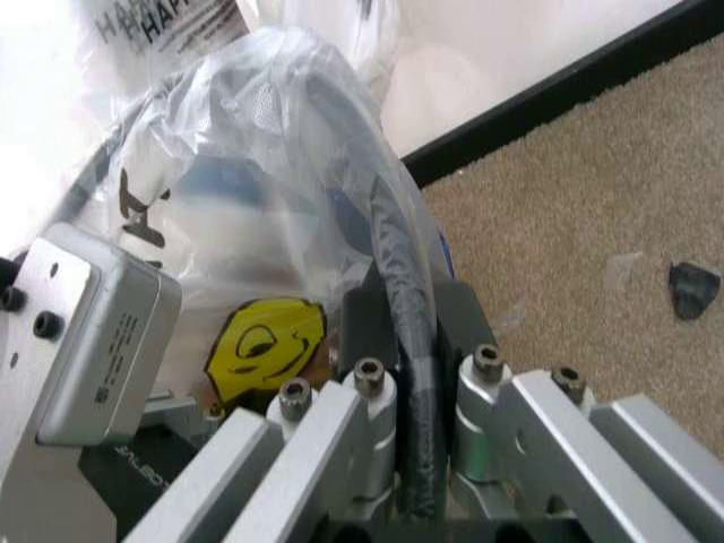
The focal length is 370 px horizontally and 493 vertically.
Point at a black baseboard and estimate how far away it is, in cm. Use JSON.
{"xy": [466, 141], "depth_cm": 46.5}
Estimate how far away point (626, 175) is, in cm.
39.2
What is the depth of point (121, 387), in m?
0.104
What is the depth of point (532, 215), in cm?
42.7
